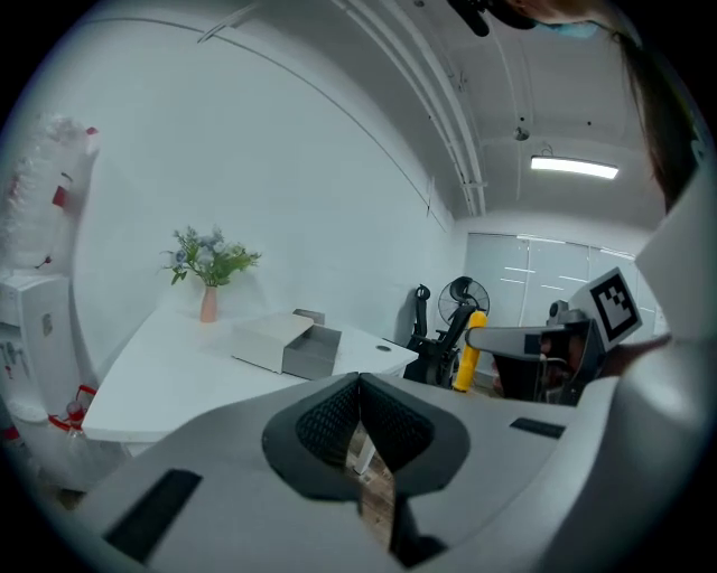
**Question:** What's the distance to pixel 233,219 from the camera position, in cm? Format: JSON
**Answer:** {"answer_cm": 61.6}

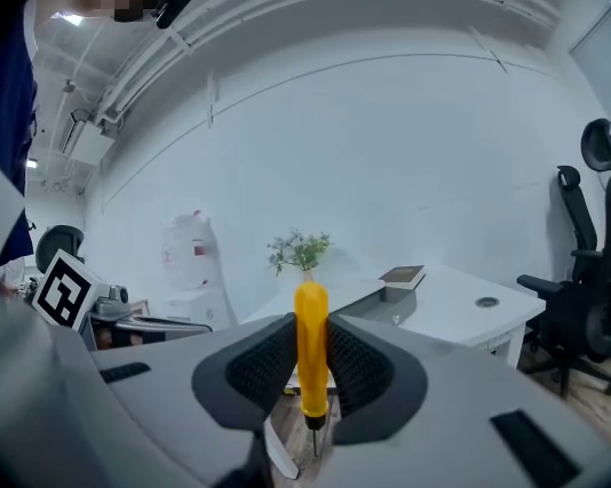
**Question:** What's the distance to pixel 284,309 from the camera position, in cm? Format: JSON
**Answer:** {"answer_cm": 73.8}

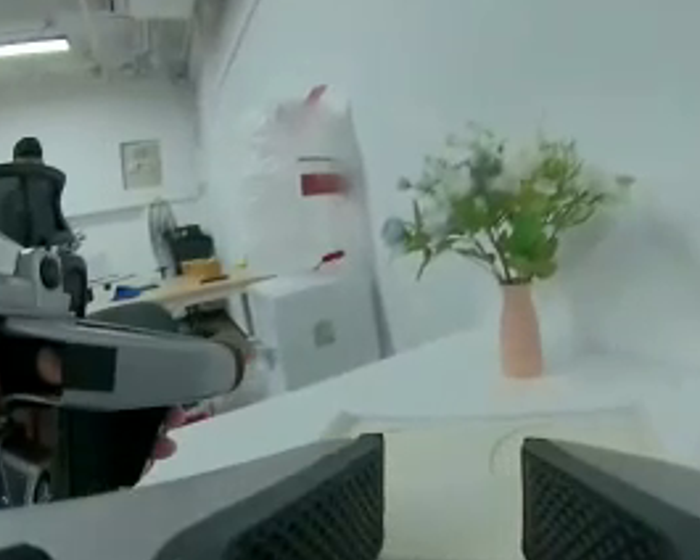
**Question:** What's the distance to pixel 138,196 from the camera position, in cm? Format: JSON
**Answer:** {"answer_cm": 465.5}

